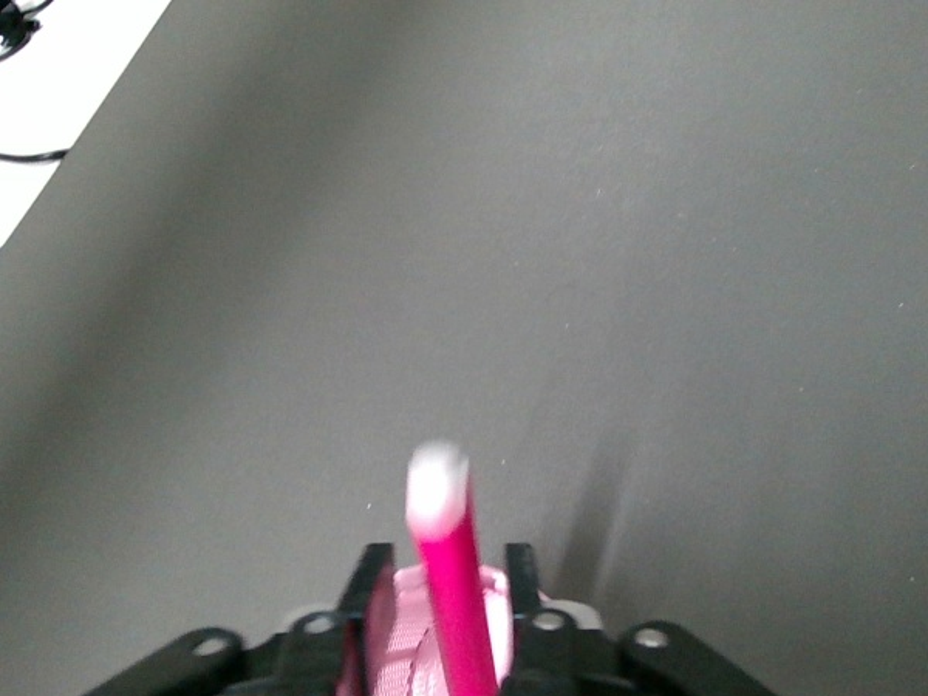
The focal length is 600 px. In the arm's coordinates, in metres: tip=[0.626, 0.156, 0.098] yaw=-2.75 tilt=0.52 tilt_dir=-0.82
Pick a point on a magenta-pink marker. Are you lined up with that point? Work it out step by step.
Magenta-pink marker: pixel (452, 617)
Where the gripper would land: (509, 611)
Offset right in the picture ~ 0.011 m (measured parallel to the ground, though from here the point appears left of the landing spot)
Offset up in the picture ~ -0.005 m
Picture right, in the arm's axes = (cos(yaw), sin(yaw)) = (cos(-2.75), sin(-2.75)) = (-0.924, -0.382)
Picture up, in the arm's axes = (-sin(yaw), cos(yaw)) = (0.382, -0.924)
Move = offset right * picture right + offset up * picture up = 0.011 * (-0.924, -0.382) + (-0.005) * (0.382, -0.924) = (-0.012, 0.000) m
New position = tip + move = (0.626, 0.156) + (-0.012, 0.000) = (0.614, 0.156) m
Length of the move = sqrt((-0.012)**2 + 0.000**2) = 0.012 m
Lined up (within 0.02 m)? 0.012 < 0.02, so yes
